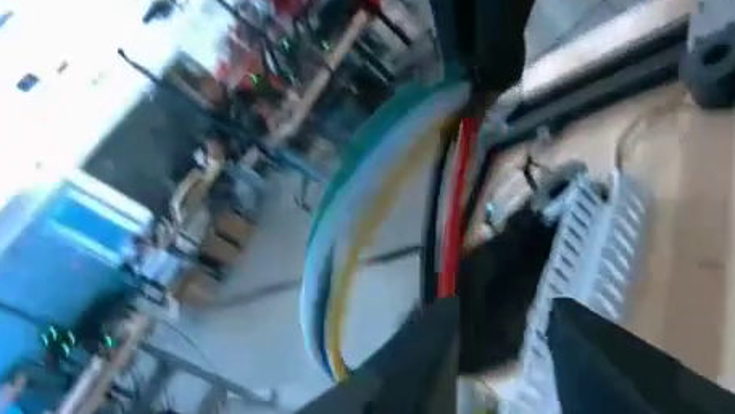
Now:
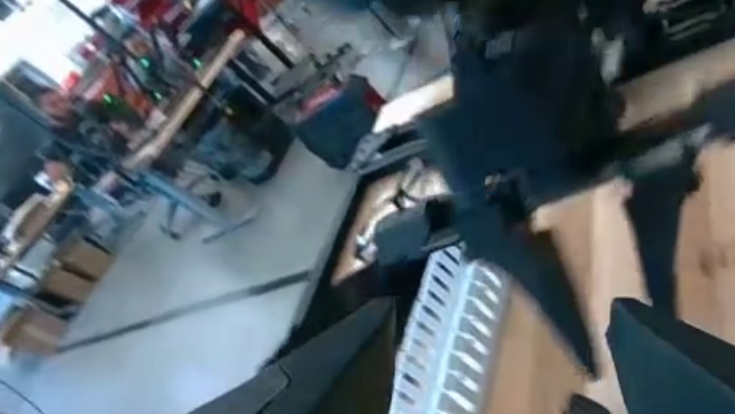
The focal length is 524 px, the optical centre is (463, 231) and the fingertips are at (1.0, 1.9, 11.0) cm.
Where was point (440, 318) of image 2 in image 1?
[570, 280]
